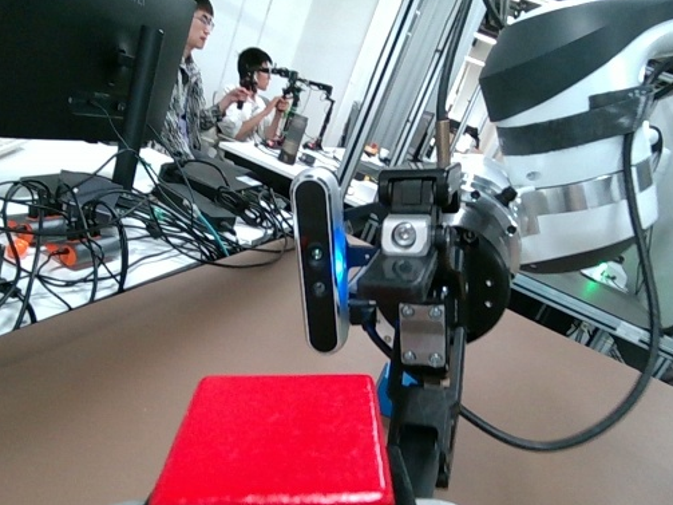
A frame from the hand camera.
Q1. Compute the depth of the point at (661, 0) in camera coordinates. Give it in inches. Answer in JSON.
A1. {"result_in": 13.7}

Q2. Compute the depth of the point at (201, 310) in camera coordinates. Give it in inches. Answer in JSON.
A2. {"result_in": 29.4}

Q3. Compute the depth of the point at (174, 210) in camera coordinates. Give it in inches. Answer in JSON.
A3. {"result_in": 39.2}

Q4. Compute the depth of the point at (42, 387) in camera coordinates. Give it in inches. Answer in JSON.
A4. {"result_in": 18.6}

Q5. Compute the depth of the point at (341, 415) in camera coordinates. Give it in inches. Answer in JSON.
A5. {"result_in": 4.9}

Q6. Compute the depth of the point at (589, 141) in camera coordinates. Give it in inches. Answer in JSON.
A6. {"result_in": 14.1}

